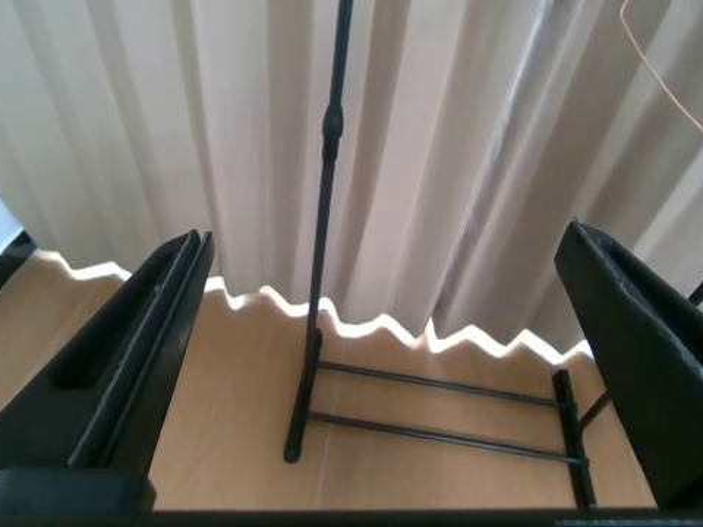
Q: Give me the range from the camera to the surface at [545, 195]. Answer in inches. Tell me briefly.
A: The surface at [545, 195] lies at roughly 44.1 inches from the camera.
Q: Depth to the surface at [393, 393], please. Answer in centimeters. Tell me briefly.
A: From the lens, the surface at [393, 393] is about 137.4 centimeters away.
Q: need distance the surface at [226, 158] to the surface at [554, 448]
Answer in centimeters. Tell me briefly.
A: A string stretched from the surface at [226, 158] to the surface at [554, 448] would measure 114.4 centimeters.
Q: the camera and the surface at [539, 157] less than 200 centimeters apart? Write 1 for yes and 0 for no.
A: 1
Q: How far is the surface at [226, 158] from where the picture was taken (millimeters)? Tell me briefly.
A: The estimated depth of the surface at [226, 158] from the camera is 1150 millimeters.
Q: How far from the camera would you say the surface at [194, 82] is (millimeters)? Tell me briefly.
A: The estimated depth of the surface at [194, 82] from the camera is 1029 millimeters.
